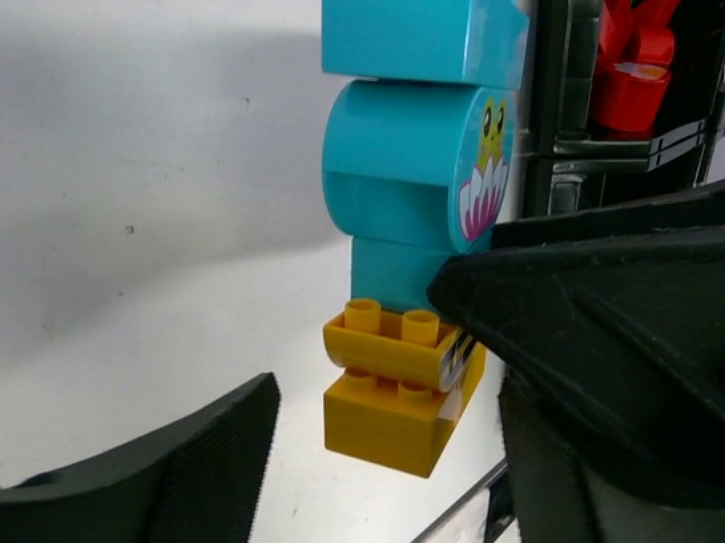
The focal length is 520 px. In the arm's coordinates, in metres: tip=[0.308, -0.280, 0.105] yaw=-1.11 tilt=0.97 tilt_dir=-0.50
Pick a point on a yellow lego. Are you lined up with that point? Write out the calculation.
Yellow lego: pixel (386, 422)
Going straight down, the gripper lands at: (386, 384)
Gap right in the picture ~ -0.013 m
Gap up in the picture ~ -0.001 m
Picture right, in the arm's axes = (cos(yaw), sin(yaw)) = (cos(-1.11), sin(-1.11)) = (0.445, -0.896)
Picture up, in the arm's axes = (-sin(yaw), cos(yaw)) = (0.896, 0.445)
Move = gap right * picture right + gap up * picture up = -0.013 * (0.445, -0.896) + (-0.001) * (0.896, 0.445) = (-0.007, 0.011) m
Target = tip + move = (0.308, -0.280) + (-0.007, 0.011) = (0.301, -0.269) m
Length of the move = sqrt((-0.007)**2 + 0.011**2) = 0.013 m
Lined up (within 0.02 m)? 0.013 < 0.02, so yes
